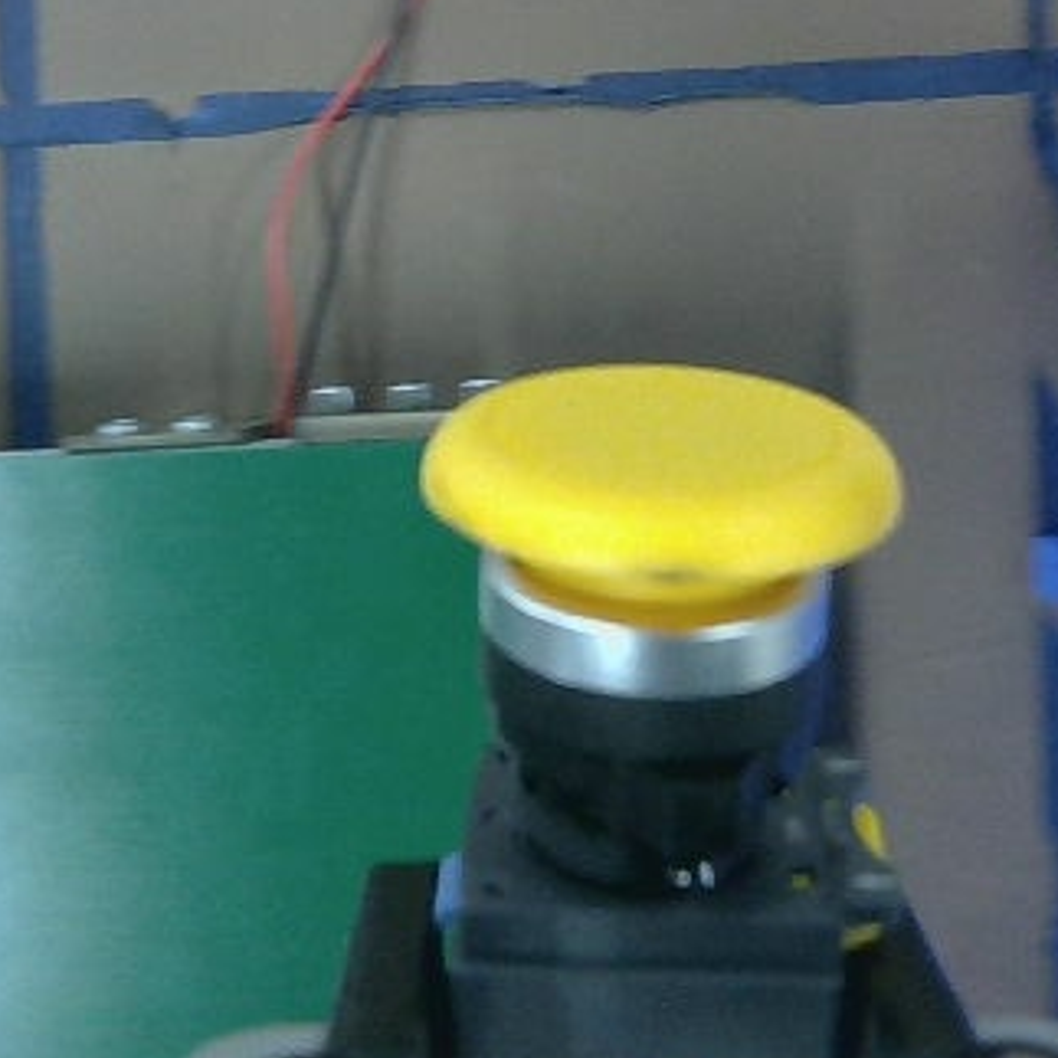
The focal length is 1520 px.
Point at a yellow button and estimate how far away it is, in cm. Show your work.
Position in the image: (646, 486)
Edges: (423, 483), (898, 496)
Size in the image = √((898 − 423)² + (496 − 483)²) = 475 px
Physical size ≈ 4.1 cm
Depth = focal length × physical size ÷ size in the image = 1520 × 4.1 ÷ 475 = 13.1 cm
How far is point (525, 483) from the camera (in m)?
0.13
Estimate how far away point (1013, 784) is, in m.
0.36
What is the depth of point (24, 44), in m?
0.36
